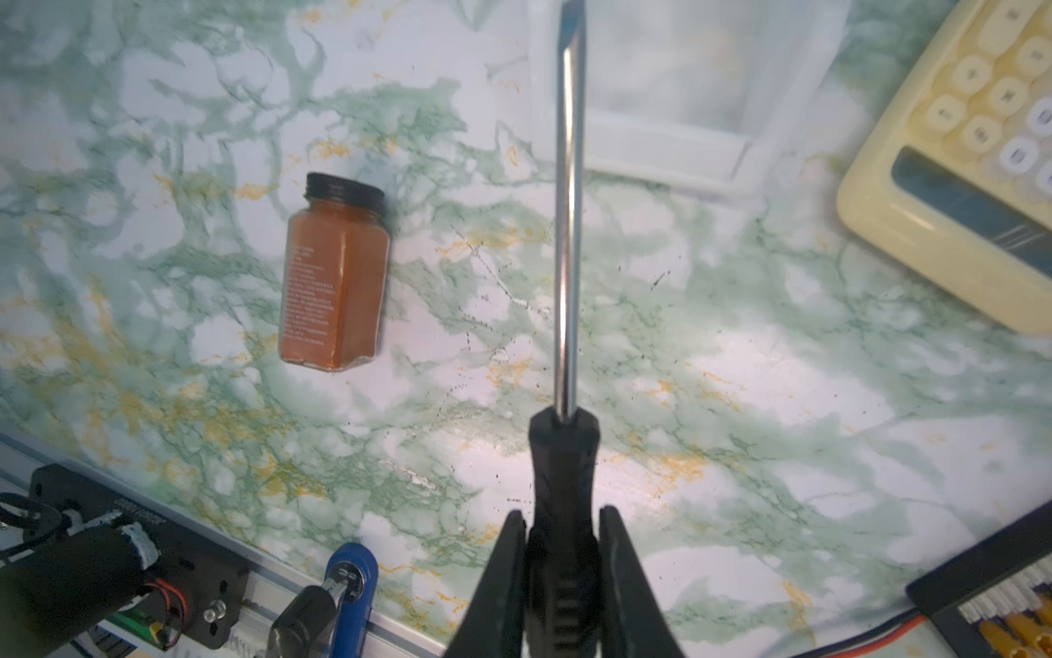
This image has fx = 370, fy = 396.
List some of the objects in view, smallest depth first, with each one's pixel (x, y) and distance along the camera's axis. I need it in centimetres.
1. orange spice bottle: [337, 247]; 20.8 cm
2. clear plastic container: [705, 95]; 21.4 cm

